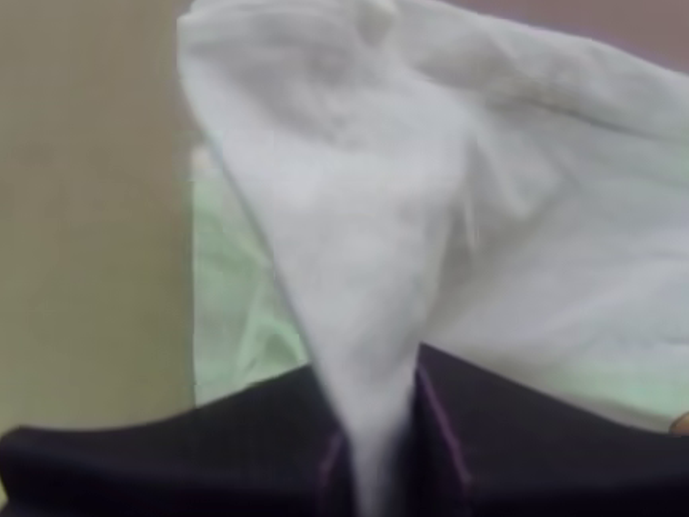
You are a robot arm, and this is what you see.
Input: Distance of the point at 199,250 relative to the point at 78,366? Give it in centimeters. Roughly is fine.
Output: 6 cm
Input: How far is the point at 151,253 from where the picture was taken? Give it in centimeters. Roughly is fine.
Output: 18 cm
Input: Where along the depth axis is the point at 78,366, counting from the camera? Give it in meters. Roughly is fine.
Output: 0.18 m
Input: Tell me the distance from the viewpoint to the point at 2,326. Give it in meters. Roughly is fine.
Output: 0.18 m
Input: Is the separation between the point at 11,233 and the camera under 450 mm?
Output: yes
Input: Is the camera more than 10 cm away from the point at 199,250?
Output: yes
